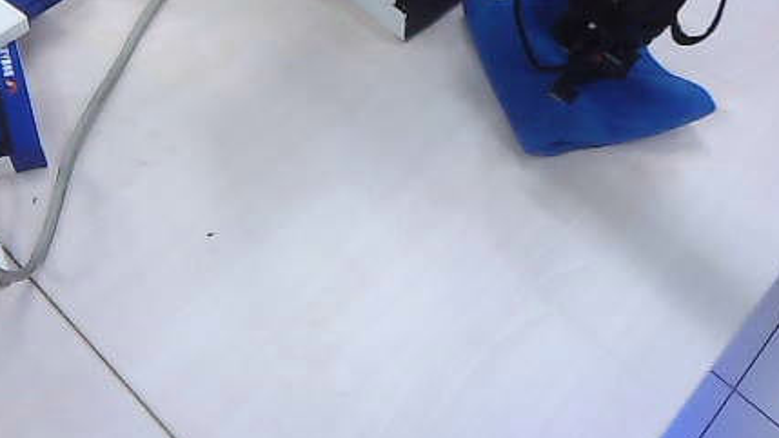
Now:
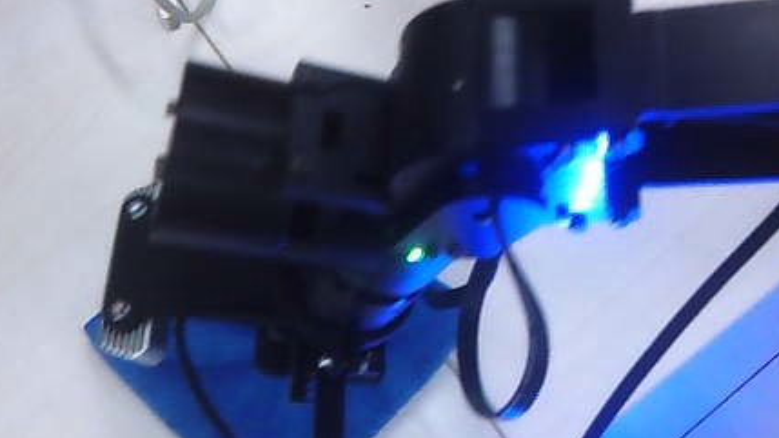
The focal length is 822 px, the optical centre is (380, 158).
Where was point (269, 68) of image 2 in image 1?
[109, 320]
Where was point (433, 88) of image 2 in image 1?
moved
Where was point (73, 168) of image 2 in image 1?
out of view
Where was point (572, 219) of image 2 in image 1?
moved
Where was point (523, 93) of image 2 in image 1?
moved
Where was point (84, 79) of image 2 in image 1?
out of view
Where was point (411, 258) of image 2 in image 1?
out of view
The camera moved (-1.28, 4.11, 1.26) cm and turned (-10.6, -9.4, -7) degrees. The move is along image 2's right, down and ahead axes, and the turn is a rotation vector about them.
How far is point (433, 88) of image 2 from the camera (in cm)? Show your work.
Same point in image 1: it moved, so can't triangulate
Estimated depth ≈ 23.4 cm
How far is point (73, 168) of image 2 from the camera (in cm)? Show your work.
Same point in image 1: out of view, so can't triangulate
Estimated depth ≈ 49.6 cm
